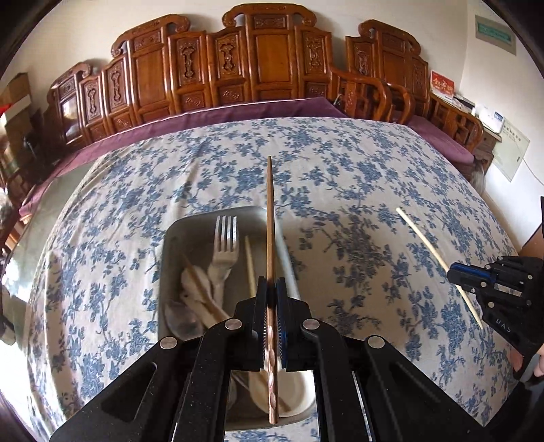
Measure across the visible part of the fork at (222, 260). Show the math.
Actual size ≈ 2.6 cm
Endpoints: (212, 258), (235, 263)
Size in the image = √((235 - 212)² + (263 - 258)²) = 24 px
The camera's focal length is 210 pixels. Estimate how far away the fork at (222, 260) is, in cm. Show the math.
Depth = focal length · actual size / size in the image = 210 · 2.6 / 24 = 22.8 cm
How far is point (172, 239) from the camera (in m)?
0.210
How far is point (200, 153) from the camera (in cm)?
40.9
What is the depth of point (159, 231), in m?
0.277
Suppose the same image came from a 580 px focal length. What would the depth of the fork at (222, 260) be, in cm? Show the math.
Depth = focal length · actual size / size in the image = 580 · 2.6 / 24 = 62.8 cm
